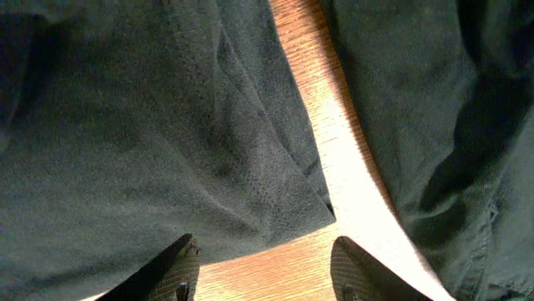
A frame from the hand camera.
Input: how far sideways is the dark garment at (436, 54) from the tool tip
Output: For the dark garment at (436, 54): 6.4cm to the right.
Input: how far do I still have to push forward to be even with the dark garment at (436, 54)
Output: I'd say 3.4cm.
